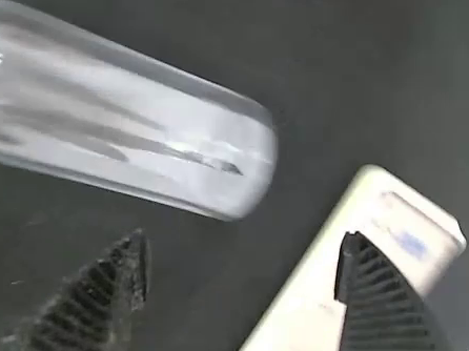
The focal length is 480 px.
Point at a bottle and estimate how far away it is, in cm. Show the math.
Position in the image: (5, 82)
Opposite edges: (49, 172), (85, 31)
Apparent size = √((85 − 49)² + (172 − 31)²) = 146 px
Real size ≈ 5.0 cm
Depth = focal length × real size ÷ apparent size = 480 × 5.0 ÷ 146 = 16.4 cm
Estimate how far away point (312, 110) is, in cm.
19.6
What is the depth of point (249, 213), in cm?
20.5
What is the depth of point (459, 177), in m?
0.238
